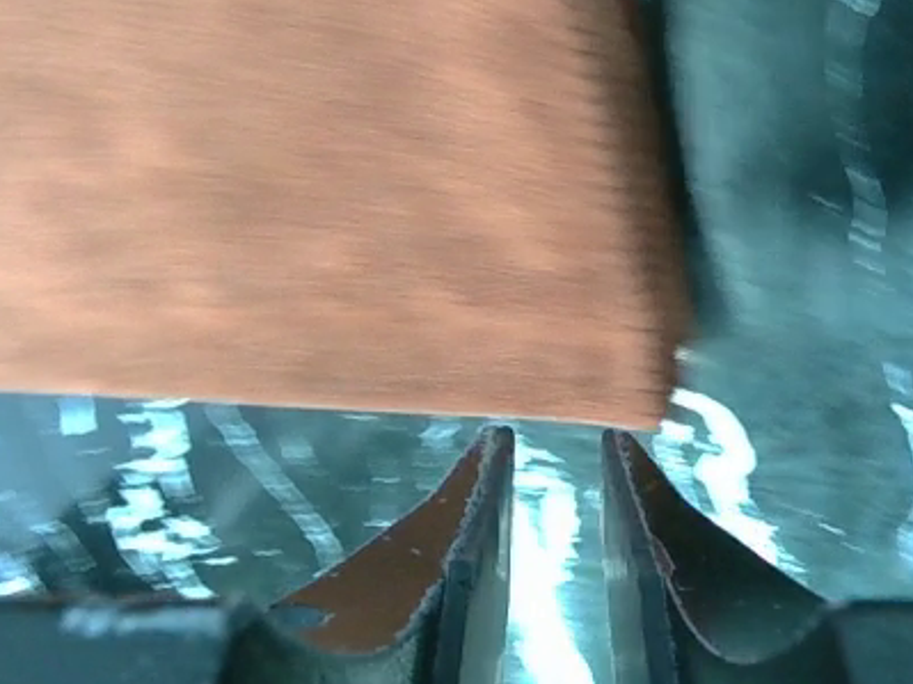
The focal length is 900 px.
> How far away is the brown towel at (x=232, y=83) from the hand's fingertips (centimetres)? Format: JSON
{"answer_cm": 11.5}
